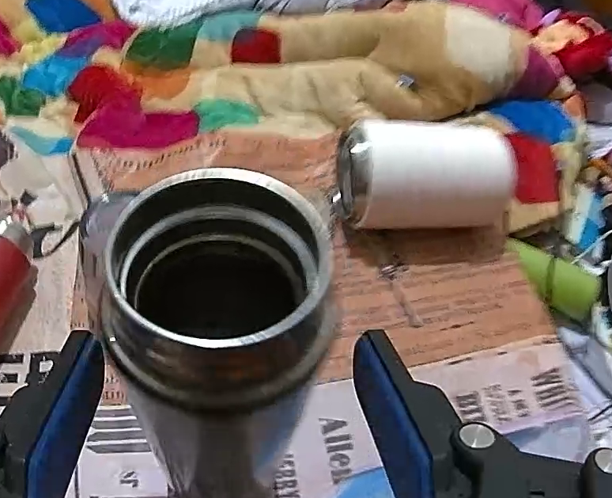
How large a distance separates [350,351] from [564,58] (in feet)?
3.04

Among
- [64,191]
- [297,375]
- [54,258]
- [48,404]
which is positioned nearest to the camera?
[48,404]

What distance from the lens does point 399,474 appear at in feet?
0.29

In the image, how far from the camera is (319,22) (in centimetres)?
72.2

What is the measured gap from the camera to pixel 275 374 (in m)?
0.10

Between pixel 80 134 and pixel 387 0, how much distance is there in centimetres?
56.9

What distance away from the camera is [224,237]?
12.0 cm

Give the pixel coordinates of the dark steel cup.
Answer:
(217,307)

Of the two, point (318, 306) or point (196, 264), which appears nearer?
point (318, 306)

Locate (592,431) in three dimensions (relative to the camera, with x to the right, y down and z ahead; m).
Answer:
(0.218, 0.136, 0.298)

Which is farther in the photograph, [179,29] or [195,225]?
[179,29]

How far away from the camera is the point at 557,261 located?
0.57 m

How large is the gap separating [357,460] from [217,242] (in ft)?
0.69

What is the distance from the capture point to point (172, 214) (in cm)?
11.5

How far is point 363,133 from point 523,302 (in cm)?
18.8

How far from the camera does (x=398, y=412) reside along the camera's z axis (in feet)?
0.30

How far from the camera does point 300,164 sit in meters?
0.58

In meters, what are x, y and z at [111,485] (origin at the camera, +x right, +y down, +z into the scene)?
(-0.107, 0.140, 0.242)
